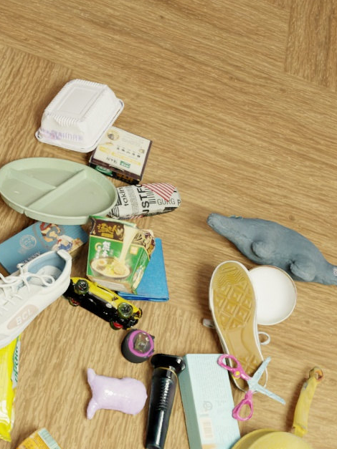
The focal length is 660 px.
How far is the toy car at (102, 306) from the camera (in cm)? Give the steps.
Edge pixels: (68, 284), (137, 323)
Physical size ≈ 13.9 cm
Size in pixels = sqrt((137 - 68)^2 + (323 - 284)^2) = 79 px
Distance = focal length * physical size / size in pixels = 660 * 13.9 / 79 = 116.1 cm
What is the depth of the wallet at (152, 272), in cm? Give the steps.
Edge pixels: (160, 238), (122, 296)
Physical size ≈ 13.1 cm
Size in pixels = sqrt((160 - 122)^2 + (296 - 238)^2) = 69 px
Distance = focal length * physical size / size in pixels = 660 * 13.1 / 69 = 125.3 cm
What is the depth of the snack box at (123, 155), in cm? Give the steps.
Edge pixels: (91, 151), (144, 171)
Physical size ≈ 11.4 cm
Size in pixels = sqrt((144 - 91)^2 + (171 - 151)^2) = 57 px
Distance = focal length * physical size / size in pixels = 660 * 11.4 / 57 = 132.0 cm
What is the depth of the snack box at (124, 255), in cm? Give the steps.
Edge pixels: (122, 220), (122, 293)
Physical size ≈ 12.8 cm
Size in pixels = 293 - 220 = 73 px
Distance = focal length * physical size / size in pixels = 660 * 12.8 / 73 = 115.7 cm
